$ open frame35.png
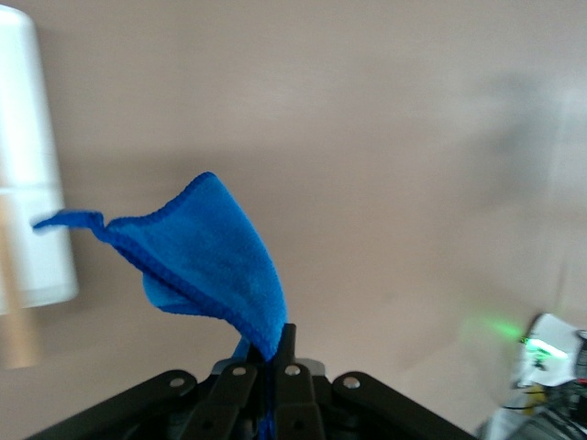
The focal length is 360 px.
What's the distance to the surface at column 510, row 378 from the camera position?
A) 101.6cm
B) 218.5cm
A
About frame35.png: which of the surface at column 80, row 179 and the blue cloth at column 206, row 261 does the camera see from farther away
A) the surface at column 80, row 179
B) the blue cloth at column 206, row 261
A
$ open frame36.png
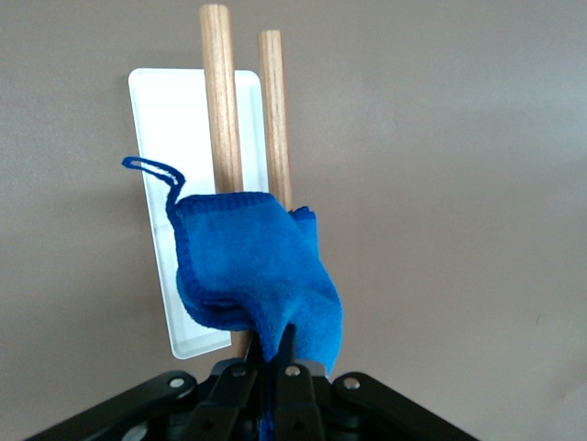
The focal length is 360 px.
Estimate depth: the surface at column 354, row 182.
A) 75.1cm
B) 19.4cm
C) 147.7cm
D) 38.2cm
D
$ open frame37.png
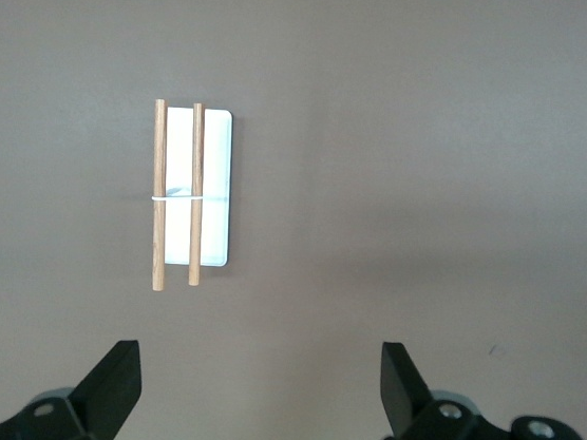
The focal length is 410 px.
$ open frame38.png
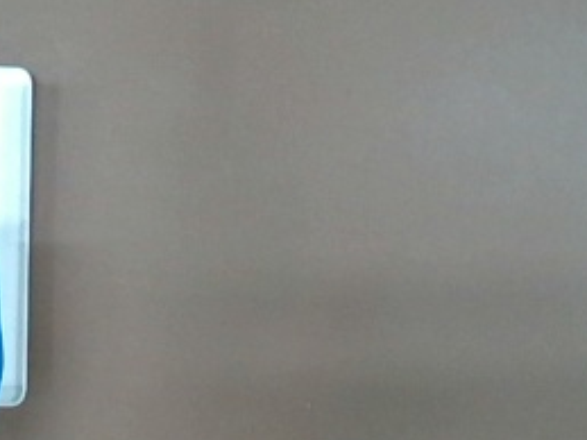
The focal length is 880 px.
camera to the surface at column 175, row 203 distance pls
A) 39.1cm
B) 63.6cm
B
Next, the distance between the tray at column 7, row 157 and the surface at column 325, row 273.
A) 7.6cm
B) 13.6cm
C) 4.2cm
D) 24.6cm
D
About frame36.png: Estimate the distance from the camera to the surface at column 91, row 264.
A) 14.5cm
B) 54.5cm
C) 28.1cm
C
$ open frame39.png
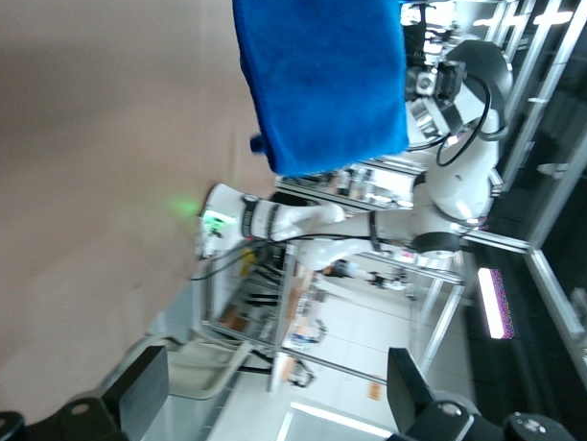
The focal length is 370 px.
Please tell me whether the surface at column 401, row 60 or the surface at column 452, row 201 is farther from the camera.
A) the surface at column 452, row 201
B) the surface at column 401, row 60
A
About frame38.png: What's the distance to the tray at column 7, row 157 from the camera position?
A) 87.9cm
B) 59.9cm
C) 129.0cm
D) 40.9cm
B
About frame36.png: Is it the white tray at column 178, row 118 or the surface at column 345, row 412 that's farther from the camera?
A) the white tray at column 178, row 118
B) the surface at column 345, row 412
A
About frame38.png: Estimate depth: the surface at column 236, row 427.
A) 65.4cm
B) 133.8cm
A
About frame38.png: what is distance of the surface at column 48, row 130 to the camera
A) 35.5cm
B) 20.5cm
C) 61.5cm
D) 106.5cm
C
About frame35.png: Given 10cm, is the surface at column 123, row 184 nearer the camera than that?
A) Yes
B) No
B
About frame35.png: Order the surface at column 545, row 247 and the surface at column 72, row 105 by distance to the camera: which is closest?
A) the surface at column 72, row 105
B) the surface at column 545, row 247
A
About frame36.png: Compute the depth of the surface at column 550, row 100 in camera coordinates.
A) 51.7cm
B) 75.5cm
A
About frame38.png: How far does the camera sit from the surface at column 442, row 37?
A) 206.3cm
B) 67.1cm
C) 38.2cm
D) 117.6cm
B
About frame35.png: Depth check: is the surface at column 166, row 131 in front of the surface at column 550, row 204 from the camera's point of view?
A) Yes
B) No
A
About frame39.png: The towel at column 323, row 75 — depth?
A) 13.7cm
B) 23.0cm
B
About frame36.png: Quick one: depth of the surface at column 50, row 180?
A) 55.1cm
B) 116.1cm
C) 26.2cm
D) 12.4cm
C
